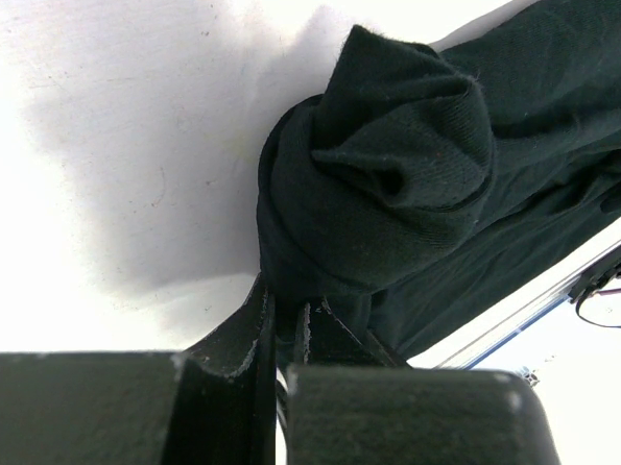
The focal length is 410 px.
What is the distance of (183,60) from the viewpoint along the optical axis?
3.50 inches

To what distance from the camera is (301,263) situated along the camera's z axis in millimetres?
115

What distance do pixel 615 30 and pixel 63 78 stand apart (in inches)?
7.08

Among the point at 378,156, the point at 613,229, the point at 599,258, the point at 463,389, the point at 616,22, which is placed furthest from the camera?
the point at 599,258

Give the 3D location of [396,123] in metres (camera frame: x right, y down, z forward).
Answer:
(0.019, -0.024, 0.092)

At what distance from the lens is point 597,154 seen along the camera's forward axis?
22.7 cm

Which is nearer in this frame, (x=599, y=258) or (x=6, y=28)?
(x=6, y=28)

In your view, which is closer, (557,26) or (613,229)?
(557,26)

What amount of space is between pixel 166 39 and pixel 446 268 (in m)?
0.18

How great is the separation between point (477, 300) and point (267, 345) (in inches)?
9.73

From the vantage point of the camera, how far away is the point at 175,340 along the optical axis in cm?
15.3

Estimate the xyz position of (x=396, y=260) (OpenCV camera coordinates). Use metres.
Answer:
(0.023, 0.007, 0.108)

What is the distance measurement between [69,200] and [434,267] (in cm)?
16.4

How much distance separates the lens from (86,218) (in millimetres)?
101

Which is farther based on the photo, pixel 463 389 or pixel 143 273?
pixel 143 273

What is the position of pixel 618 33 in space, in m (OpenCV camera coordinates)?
(0.114, -0.074, 0.150)

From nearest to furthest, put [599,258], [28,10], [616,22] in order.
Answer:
[28,10]
[616,22]
[599,258]

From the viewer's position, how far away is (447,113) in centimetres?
8.9

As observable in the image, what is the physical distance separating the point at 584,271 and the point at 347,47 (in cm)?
51.5

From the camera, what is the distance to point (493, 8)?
12.7cm

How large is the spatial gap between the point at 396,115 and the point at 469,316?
255 mm

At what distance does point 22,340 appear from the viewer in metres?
0.12

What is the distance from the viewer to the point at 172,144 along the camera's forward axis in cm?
10.0
